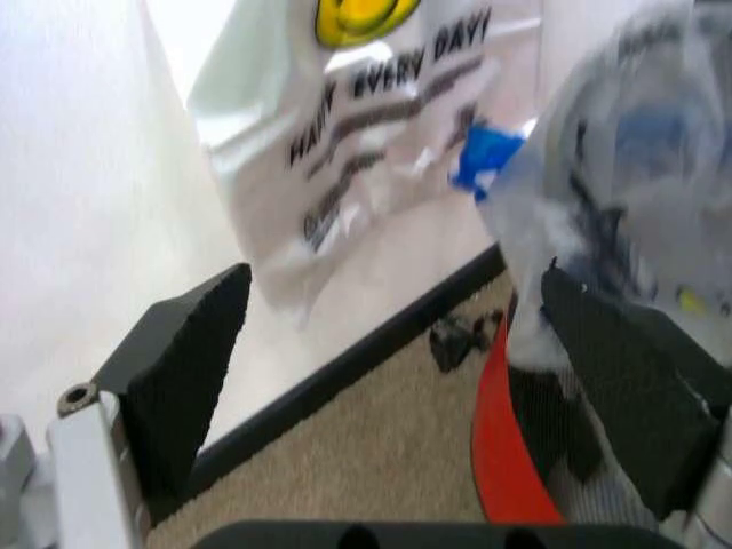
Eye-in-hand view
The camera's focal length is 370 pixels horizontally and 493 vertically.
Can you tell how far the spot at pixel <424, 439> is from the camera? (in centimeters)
That's 47.1 cm.
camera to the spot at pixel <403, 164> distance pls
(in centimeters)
Maybe 36.8 cm.
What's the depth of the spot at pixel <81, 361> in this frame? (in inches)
13.2 in.
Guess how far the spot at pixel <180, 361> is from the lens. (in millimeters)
Approximately 85 mm.
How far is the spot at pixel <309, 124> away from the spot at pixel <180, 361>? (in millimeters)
About 229 mm.
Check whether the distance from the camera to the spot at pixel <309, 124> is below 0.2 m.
No
